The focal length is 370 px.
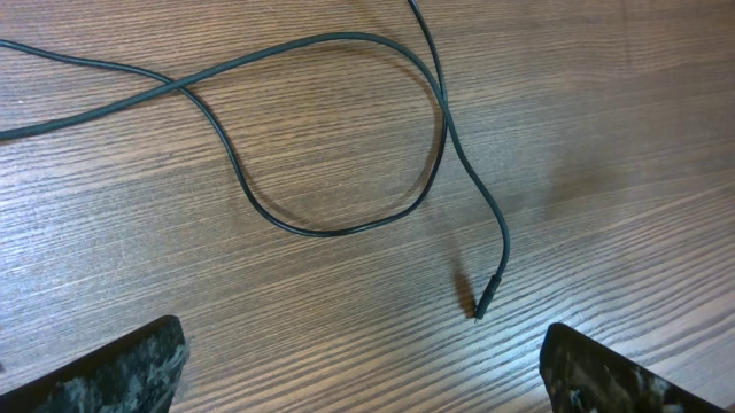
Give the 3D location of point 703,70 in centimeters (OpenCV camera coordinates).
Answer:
(31.4, -12.9, 34.5)

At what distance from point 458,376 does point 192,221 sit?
20.9 centimetres

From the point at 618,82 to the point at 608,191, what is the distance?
0.09 metres

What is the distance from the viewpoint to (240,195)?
221mm

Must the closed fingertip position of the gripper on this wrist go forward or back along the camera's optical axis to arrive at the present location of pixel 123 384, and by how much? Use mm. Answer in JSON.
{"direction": "back", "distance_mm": 24}

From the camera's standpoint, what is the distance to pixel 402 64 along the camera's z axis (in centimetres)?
25.2

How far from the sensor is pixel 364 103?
0.24m

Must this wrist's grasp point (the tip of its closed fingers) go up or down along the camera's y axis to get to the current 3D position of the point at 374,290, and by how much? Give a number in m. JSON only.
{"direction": "down", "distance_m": 0.022}

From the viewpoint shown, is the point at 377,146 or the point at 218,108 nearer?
the point at 218,108

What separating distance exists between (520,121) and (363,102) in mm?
125

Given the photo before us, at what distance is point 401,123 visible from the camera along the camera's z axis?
9.92 inches

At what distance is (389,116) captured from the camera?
9.83 inches

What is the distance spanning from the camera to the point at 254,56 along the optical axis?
0.22 meters

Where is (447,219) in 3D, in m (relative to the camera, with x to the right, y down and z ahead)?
(0.056, 0.008, 0.264)

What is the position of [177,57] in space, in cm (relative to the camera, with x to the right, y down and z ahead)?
(-10.8, -8.5, 20.9)

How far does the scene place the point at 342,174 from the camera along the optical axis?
0.787 ft

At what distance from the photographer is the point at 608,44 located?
0.31m

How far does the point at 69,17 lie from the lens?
19.3 cm

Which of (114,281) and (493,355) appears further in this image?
(493,355)

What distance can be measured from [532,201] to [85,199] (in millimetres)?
291

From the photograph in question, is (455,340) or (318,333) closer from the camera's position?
(318,333)

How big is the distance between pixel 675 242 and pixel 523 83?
8.45 inches

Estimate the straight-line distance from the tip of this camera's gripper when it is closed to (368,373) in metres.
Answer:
0.17

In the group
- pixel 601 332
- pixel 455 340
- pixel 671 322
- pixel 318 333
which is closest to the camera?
pixel 318 333

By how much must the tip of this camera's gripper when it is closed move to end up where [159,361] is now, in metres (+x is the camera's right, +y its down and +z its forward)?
(-0.046, 0.001, -0.012)

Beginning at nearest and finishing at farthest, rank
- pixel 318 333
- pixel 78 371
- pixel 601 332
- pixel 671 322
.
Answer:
pixel 78 371 < pixel 318 333 < pixel 601 332 < pixel 671 322

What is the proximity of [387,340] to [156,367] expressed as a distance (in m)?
0.19
